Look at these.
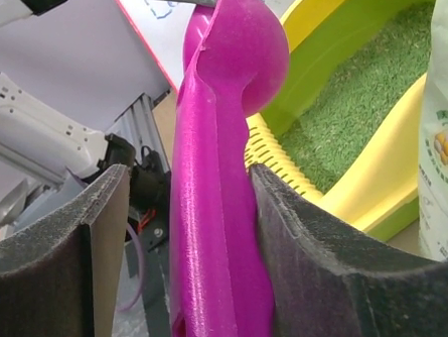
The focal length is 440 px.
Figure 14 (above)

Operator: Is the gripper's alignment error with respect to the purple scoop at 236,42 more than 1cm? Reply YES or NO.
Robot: YES
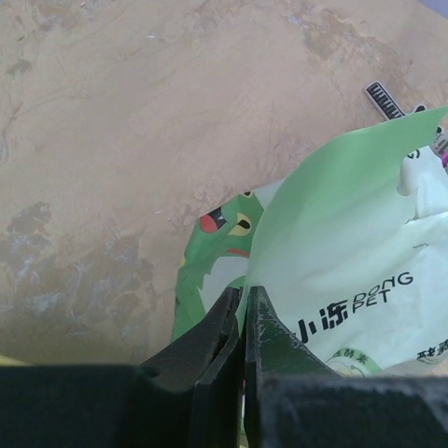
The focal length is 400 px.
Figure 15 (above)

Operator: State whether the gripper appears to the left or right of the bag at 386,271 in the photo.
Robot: left
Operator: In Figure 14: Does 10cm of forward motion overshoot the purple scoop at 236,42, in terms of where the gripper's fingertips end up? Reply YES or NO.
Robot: YES
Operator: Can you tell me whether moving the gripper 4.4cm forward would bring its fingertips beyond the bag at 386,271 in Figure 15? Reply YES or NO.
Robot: YES
